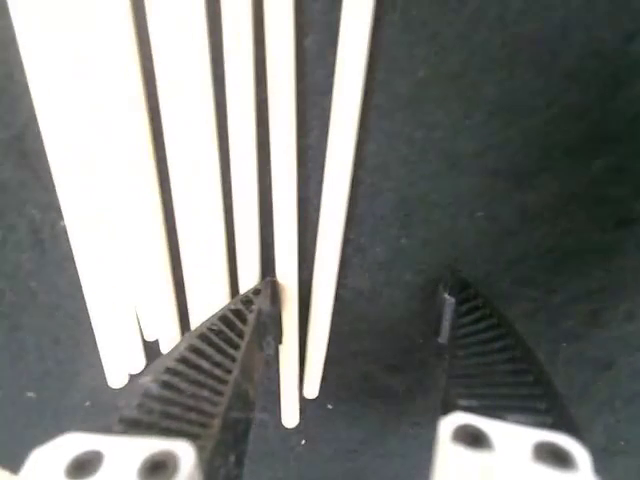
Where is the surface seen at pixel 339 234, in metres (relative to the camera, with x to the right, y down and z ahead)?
(0.007, 0.000, 0.119)

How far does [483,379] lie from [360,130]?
0.061 metres

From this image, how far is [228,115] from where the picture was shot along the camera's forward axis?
106mm

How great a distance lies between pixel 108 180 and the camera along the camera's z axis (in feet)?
0.371

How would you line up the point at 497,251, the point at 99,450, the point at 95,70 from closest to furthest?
the point at 99,450
the point at 95,70
the point at 497,251

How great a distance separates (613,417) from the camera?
0.499ft

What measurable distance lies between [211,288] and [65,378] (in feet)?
0.189

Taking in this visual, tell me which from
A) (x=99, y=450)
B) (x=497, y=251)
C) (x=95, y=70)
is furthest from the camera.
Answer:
(x=497, y=251)

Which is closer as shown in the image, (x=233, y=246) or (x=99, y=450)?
(x=99, y=450)

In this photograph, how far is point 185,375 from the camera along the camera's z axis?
91 mm

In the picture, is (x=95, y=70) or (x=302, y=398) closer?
(x=95, y=70)

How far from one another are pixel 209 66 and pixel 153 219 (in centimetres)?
4.2

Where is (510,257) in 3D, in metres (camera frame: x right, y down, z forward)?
(0.053, 0.006, 0.124)

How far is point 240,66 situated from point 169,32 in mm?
16

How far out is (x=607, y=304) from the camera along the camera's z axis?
5.18 inches

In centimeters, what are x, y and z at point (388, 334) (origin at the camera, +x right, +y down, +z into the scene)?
(2.2, 3.0, 13.5)

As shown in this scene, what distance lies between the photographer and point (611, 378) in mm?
144

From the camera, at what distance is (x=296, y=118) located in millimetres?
107

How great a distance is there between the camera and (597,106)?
4.19 inches

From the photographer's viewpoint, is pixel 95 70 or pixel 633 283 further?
pixel 633 283

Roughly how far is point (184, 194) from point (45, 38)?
1.75 inches

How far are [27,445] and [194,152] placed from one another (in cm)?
12.3

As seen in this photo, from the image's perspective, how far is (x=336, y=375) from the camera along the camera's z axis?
0.141m
